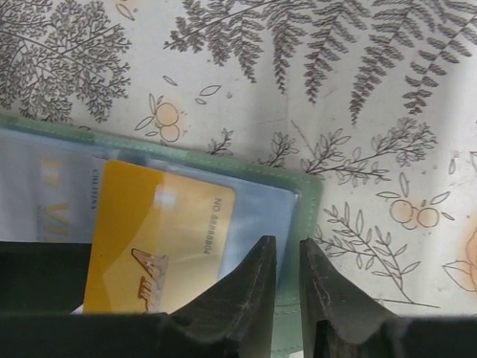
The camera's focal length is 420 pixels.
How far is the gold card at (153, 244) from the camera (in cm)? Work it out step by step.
Real span ≈ 5.5 cm
Edges: (94, 235), (221, 256)
Span in the image = √((221 - 94)² + (256 - 235)²) = 129 px
Distance from the camera = focal length × real span / span in the image = 420 × 5.5 / 129 = 17.9 cm
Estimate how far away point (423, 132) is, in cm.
15.8
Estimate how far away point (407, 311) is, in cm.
17.3
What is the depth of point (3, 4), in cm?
17.9
